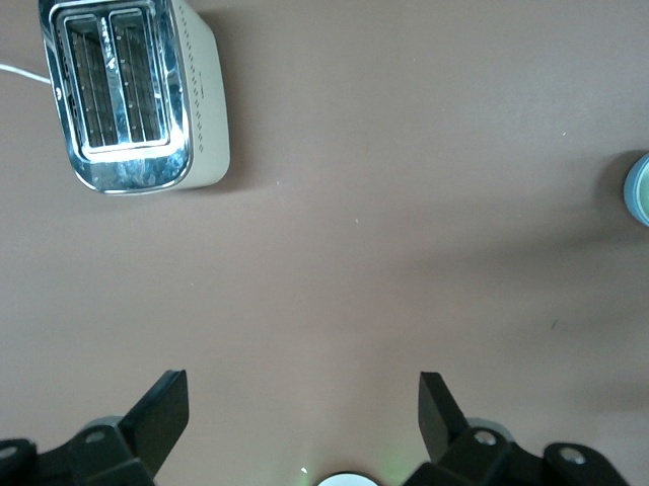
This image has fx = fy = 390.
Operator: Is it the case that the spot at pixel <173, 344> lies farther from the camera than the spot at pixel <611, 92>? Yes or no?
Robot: Yes
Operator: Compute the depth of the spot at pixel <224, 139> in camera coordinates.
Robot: 57.8 cm
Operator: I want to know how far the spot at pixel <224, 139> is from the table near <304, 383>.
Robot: 42.7 cm
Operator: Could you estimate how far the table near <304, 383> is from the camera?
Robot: 68.7 cm
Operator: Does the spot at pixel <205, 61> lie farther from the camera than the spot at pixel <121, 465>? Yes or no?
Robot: Yes
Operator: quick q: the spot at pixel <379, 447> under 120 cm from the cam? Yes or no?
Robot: Yes
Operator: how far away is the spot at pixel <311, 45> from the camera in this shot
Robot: 58.8 cm
